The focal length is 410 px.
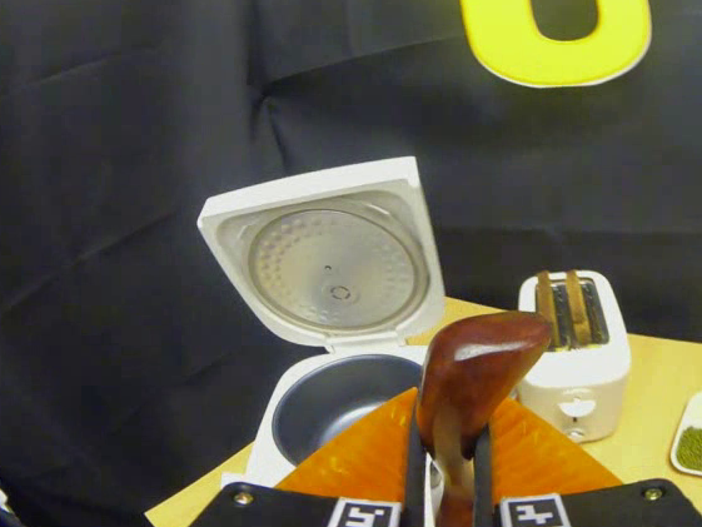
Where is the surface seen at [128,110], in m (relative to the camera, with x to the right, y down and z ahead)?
(-0.550, -0.371, 0.775)

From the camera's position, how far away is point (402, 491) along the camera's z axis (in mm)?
82

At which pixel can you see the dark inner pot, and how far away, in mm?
(343, 402), 484 mm

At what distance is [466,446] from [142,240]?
100.4cm

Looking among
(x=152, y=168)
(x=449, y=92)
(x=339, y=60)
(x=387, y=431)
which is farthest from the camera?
(x=152, y=168)

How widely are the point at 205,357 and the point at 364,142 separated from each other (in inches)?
33.40

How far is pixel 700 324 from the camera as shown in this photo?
0.482 m

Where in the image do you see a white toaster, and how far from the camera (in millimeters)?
[572, 346], 376 millimeters

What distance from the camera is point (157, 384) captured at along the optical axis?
3.393 ft

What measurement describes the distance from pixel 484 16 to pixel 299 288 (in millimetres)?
519

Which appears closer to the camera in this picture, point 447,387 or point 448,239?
point 447,387

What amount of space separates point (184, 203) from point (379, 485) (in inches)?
39.10

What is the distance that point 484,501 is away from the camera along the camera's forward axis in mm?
74

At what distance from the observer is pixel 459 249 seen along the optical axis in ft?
2.437

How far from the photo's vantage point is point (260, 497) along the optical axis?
75 mm

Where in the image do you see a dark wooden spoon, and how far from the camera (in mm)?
[474, 367], 85 mm

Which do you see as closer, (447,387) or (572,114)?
(447,387)

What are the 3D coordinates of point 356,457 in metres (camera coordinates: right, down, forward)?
(-0.002, 0.061, 0.100)

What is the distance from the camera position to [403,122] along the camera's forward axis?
2.214 feet

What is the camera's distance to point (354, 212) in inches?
14.58
